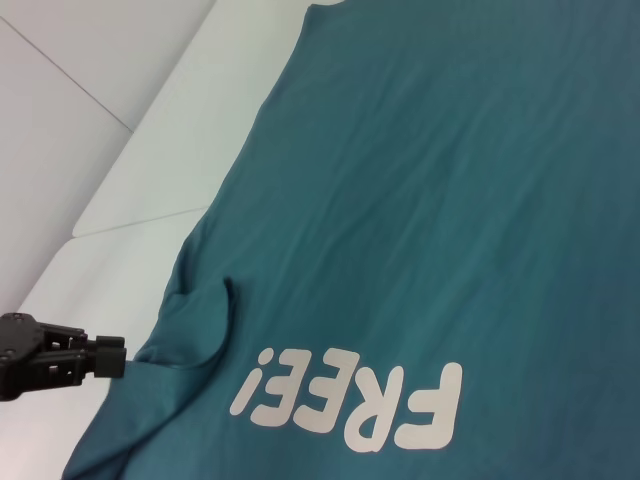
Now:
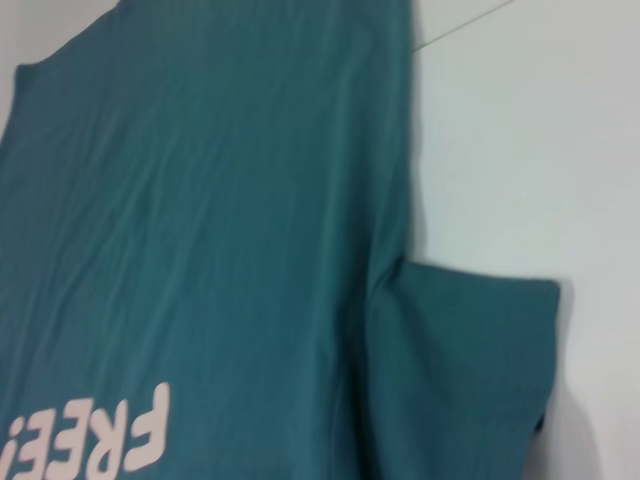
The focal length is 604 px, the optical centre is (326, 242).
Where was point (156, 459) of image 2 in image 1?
[441, 446]
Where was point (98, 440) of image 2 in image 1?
[362, 400]
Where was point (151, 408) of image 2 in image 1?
[437, 386]
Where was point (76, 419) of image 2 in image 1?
[337, 370]
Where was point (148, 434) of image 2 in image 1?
[430, 414]
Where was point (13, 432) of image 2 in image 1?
[261, 361]
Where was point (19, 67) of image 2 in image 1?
[312, 6]
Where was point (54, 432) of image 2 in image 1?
[309, 375]
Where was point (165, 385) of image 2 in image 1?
[457, 367]
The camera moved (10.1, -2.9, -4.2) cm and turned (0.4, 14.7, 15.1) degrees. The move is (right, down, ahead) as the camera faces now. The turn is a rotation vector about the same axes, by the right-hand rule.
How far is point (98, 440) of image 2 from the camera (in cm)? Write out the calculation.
In image 1: (362, 400)
Lens distortion: small
With the camera's turn undone = (362, 400) rotated by (-0.4, -14.7, -15.1) degrees = (249, 411)
Parallax in x = 249 − 98 = 151 px
Pixels from centre = 249 − 326 = -77 px
Depth = (focal length × move right − pixels from centre × move ahead) / parallax = (604 × 10.1 − (-77) × (-4.2)) / 151 = (6100.4 − 323.4) / 151 = 5777 / 151 = 38.3 cm
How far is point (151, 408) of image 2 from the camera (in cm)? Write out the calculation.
In image 1: (437, 386)
Lens distortion: small
With the camera's turn undone = (437, 386) rotated by (-0.4, -14.7, -15.1) degrees = (316, 374)
Parallax in x = 316 − 151 = 165 px
Pixels from centre = 316 − 326 = -10 px
Depth = (focal length × move right − pixels from centre × move ahead) / parallax = (604 × 10.1 − (-10) × (-4.2)) / 165 = (6100.4 − 42) / 165 = 6058.4 / 165 = 36.7 cm
